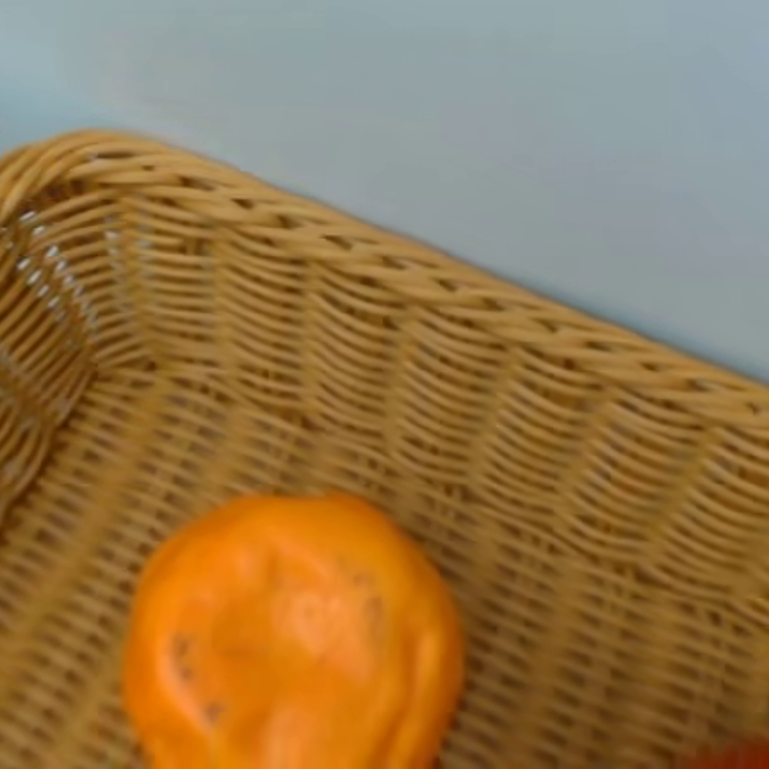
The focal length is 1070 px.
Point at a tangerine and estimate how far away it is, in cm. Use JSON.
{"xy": [291, 634], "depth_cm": 21.2}
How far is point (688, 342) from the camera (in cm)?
25.6
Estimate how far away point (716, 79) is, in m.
0.186
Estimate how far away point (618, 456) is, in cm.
25.9
